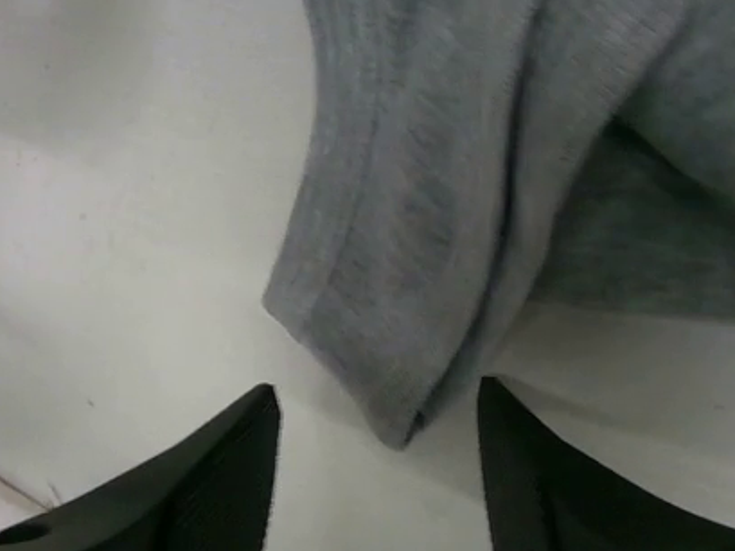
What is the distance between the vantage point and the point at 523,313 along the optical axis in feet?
0.47

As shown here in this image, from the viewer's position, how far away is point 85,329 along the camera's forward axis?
0.22 m

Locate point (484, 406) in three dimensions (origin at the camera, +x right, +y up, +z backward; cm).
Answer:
(2.3, -2.5, -13.5)

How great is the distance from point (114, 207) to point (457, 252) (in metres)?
0.11

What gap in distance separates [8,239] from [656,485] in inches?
8.18

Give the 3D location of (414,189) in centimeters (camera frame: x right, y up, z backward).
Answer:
(1.0, 1.8, -14.6)

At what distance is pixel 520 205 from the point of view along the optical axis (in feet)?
0.43

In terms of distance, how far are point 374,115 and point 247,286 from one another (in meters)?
0.06

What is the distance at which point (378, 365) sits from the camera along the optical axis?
0.16 metres

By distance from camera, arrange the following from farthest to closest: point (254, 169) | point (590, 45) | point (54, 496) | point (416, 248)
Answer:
point (54, 496) → point (254, 169) → point (416, 248) → point (590, 45)

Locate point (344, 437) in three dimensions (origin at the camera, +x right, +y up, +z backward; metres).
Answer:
(-0.006, -0.040, -0.174)

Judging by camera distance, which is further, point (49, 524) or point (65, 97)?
point (65, 97)

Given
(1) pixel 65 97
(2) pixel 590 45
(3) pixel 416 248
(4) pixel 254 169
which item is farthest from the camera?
(1) pixel 65 97

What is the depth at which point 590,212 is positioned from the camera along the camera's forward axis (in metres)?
0.13

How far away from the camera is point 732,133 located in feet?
0.38

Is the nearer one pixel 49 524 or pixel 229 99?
pixel 49 524

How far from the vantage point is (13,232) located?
233mm

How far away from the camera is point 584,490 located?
85 millimetres

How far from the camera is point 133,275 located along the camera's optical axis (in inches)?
8.06

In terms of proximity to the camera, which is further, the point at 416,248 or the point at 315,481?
the point at 315,481

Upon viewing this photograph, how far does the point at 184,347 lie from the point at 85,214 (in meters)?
0.05

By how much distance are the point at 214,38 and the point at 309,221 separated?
5.1cm
